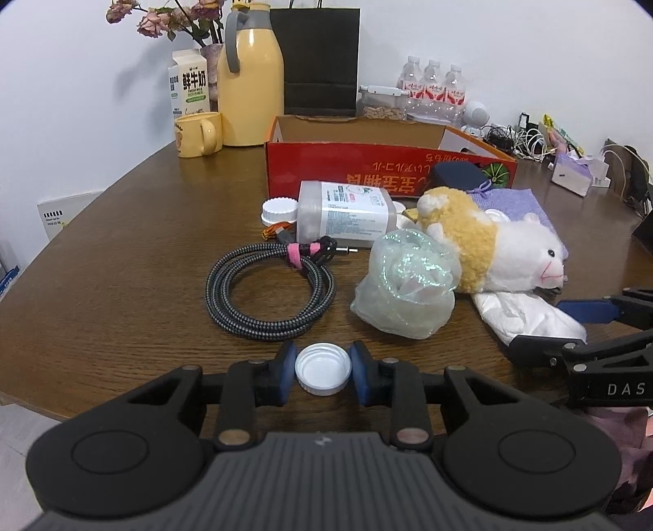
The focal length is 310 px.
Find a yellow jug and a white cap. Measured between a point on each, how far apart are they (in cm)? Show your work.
Yellow jug: pixel (250, 63), depth: about 46.0 cm
White cap: pixel (323, 367), depth: about 14.7 cm
Gap in the image plane: about 46.1 cm
Depth gap = 46.0 - 14.7 = 31.3 cm
Total distance = sqrt(gap in the image plane^2 + depth gap^2) = sqrt(46.1^2 + 31.3^2) = 55.7 cm
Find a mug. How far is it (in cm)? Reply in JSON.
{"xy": [198, 133], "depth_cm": 48.4}
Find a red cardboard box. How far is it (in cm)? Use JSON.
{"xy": [393, 155], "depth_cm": 31.5}
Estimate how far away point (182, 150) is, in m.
0.508
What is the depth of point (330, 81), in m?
0.611
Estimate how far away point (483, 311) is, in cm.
19.9
